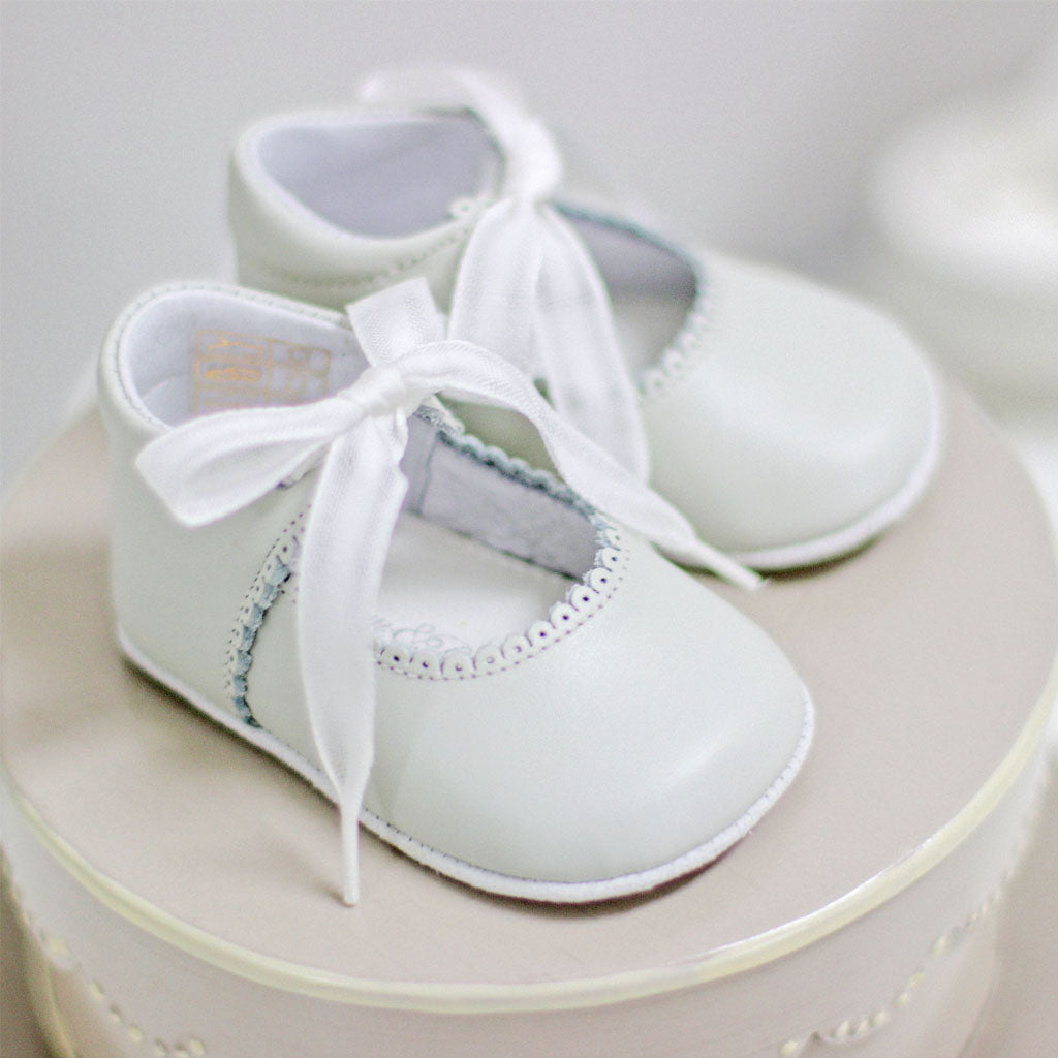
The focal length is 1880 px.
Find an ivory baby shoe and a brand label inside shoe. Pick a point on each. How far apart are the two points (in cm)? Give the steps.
Ivory baby shoe: pixel (600, 314), depth ≈ 25.3 cm
Brand label inside shoe: pixel (255, 371), depth ≈ 23.8 cm
Difference in the image plane ≈ 4.5 cm
Depth difference = 25.3 − 23.8 = 1.5 cm
Distance = √(difference in the image plane² + depth difference²) = √(4.5² + 1.5²) = 4.7 cm
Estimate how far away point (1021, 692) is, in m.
0.235
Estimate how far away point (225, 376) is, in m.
0.237
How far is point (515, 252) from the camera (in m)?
0.240
